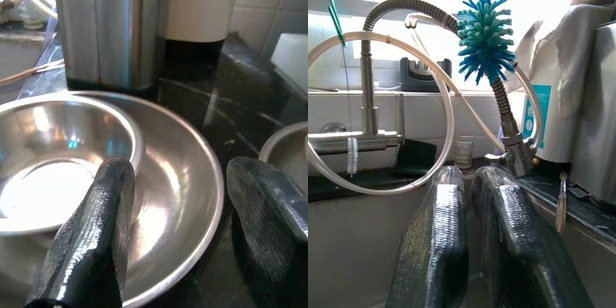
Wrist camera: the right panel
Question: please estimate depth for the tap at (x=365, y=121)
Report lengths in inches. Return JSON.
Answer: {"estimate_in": 14.2}

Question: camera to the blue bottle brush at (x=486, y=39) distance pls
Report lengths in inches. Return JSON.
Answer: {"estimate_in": 10.0}

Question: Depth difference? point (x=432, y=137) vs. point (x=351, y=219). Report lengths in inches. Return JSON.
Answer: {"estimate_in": 3.0}

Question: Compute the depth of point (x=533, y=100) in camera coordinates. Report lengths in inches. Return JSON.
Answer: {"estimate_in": 14.6}

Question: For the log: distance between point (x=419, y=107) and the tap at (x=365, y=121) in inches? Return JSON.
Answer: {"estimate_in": 3.8}

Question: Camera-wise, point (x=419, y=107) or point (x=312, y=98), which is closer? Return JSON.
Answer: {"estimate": "point (x=312, y=98)"}

